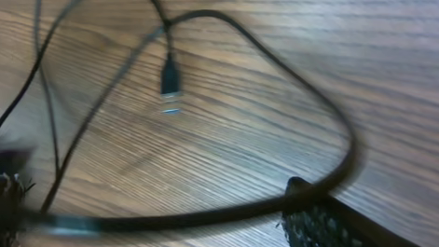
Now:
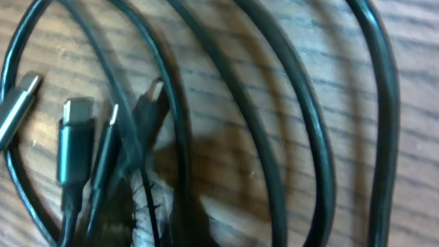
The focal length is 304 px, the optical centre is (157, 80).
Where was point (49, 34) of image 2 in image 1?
out of view
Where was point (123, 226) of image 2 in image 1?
on the gripper
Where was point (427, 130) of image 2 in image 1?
out of view
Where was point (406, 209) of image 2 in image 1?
[267, 27]
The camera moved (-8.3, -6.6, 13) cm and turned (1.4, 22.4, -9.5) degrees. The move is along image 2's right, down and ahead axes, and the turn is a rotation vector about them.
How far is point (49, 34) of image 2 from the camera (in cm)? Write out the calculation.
Same point in image 1: out of view, so can't triangulate
Depth by eye ≈ 11.8 cm
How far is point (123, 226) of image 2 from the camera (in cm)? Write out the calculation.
Same point in image 1: it moves with the camera, so can't triangulate
Depth by eye ≈ 6.6 cm
